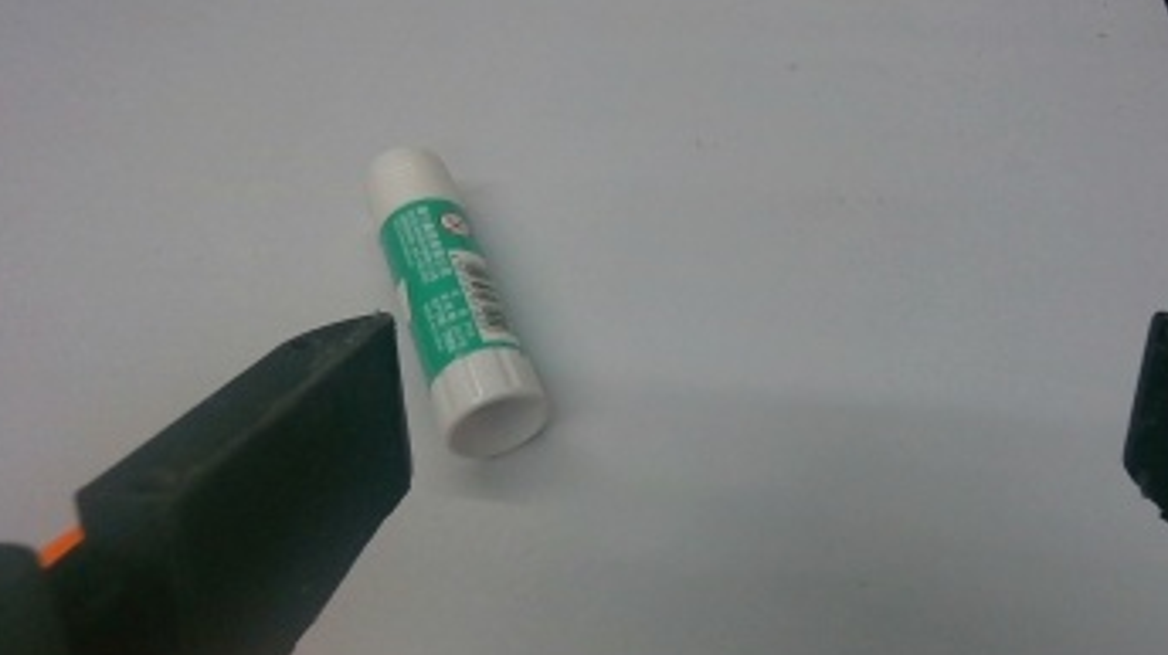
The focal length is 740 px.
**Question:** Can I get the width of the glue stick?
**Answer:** Somewhere near 2.3 cm.

